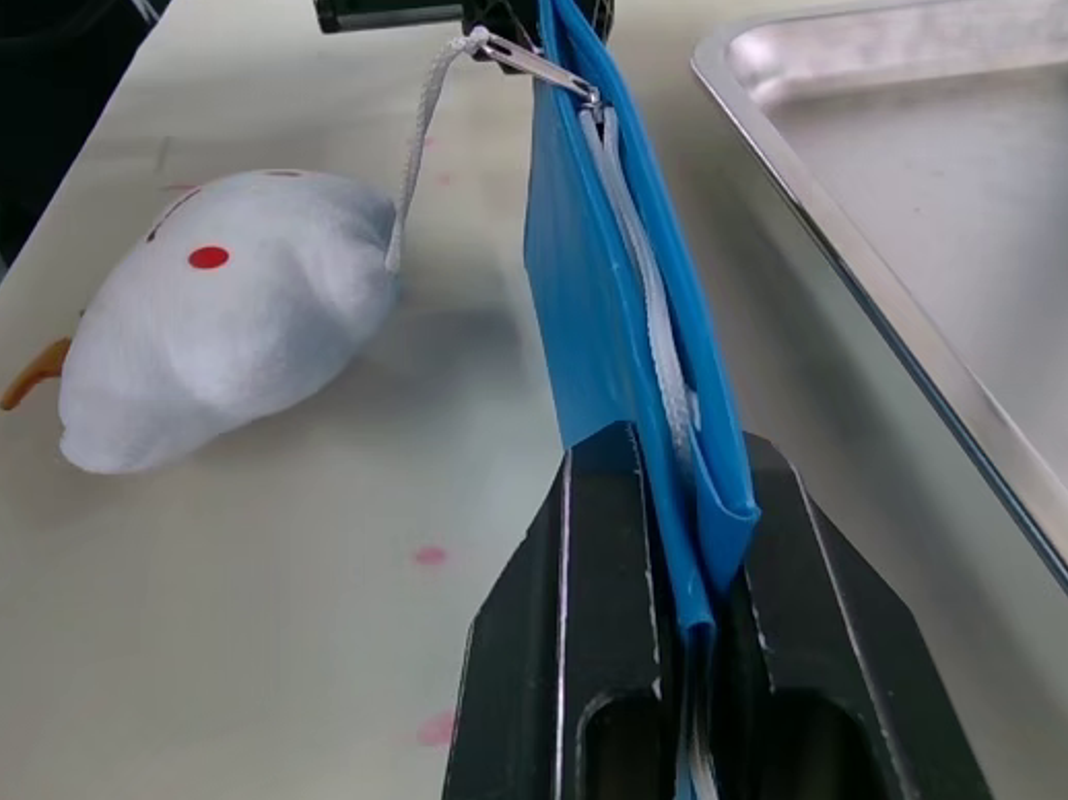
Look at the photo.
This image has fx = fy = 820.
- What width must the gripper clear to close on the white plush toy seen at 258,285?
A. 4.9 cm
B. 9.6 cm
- A
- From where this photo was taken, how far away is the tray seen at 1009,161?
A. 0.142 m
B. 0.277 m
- B
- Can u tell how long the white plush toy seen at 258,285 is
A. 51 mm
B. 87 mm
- B
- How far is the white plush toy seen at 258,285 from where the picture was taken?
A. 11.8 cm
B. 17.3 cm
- B
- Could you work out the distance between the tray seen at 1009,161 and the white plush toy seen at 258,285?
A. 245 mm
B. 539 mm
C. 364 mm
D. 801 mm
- A
